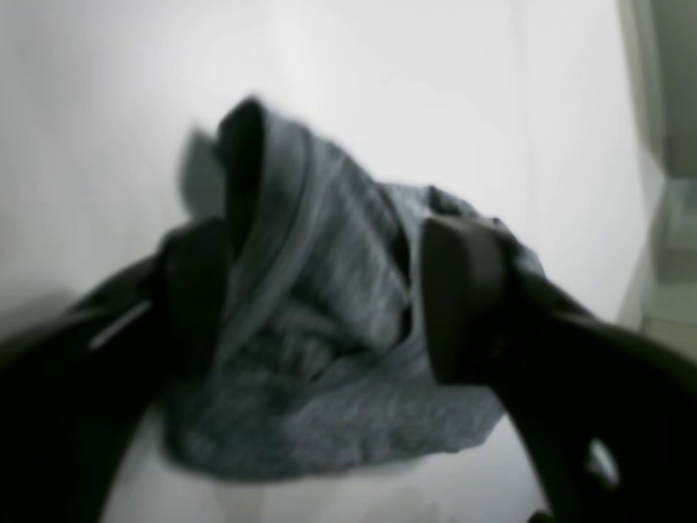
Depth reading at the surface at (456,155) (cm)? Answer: 28.7cm
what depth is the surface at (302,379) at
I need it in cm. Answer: 18.3cm
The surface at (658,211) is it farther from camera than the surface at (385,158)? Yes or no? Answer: yes
